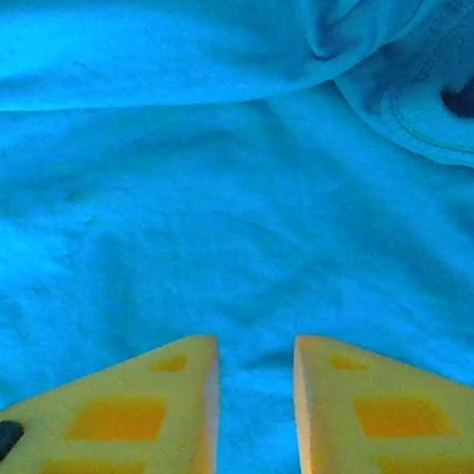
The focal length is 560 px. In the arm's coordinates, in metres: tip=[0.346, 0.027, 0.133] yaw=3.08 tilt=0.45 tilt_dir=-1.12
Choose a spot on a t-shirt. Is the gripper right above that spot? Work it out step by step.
T-shirt: at (104, 94)
Going straight down, the gripper lands at: (329, 225)
Gap right in the image ≈ -0.087 m
Gap up in the image ≈ 0.051 m
Image right, in the arm's axes = (cos(yaw), sin(yaw)) = (cos(3.08), sin(3.08)) = (-0.998, 0.062)
Image up, in the arm's axes = (-sin(yaw), cos(yaw)) = (-0.062, -0.998)
Move = gap right × image right + gap up × image up = -0.087 × (-0.998, 0.062) + 0.051 × (-0.062, -0.998) = (0.084, -0.056) m
New position = tip + move = (0.346, 0.027) + (0.084, -0.056) = (0.430, -0.029) m
Length of the move = √(0.084² + (-0.056)²) = 0.101 m
Lined up (within 0.02 m)? 0.101 ≥ 0.02, so no
